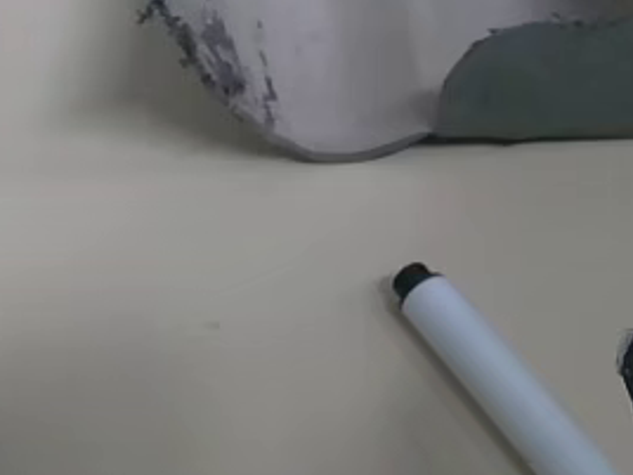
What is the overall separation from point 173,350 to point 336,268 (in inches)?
1.34

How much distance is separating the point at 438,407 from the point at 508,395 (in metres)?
0.01

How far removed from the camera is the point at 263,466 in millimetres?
144

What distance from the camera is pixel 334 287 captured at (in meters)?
0.17

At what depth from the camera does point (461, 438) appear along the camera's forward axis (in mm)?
148

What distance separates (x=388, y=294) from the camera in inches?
6.60

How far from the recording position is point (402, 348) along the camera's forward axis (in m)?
0.16

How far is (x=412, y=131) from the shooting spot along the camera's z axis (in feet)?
0.63

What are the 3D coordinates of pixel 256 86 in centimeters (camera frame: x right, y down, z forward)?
(-1.3, -3.1, 19.4)

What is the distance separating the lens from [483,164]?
0.624 ft

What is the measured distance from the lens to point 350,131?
195 millimetres

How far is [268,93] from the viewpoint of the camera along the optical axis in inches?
7.76

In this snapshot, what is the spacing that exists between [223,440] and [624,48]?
105mm

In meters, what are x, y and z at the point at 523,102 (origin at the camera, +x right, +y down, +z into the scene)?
(0.040, -0.026, 0.189)

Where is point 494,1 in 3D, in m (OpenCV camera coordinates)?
(0.041, -0.055, 0.227)

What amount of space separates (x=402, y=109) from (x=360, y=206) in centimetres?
2.8
